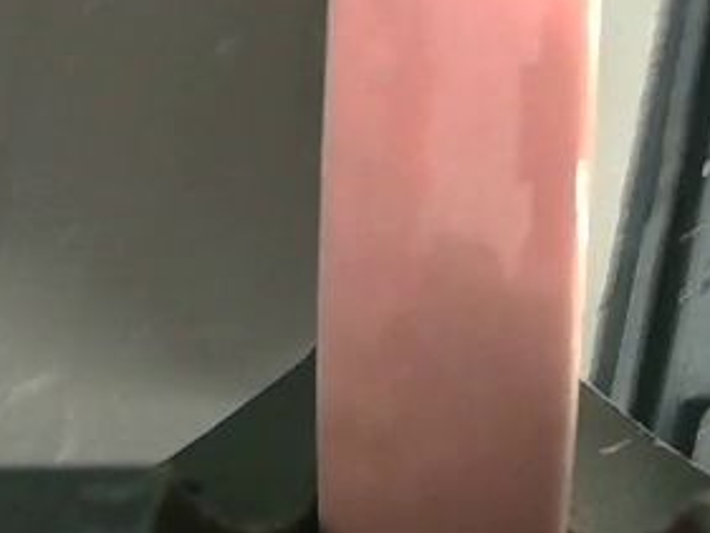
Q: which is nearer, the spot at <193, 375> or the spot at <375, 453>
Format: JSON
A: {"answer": "spot at <375, 453>"}
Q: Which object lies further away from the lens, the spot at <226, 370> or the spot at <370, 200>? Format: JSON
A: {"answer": "spot at <226, 370>"}
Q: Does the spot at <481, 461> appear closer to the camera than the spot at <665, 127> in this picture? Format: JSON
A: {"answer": true}
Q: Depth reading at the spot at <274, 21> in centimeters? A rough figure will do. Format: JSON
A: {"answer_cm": 21}
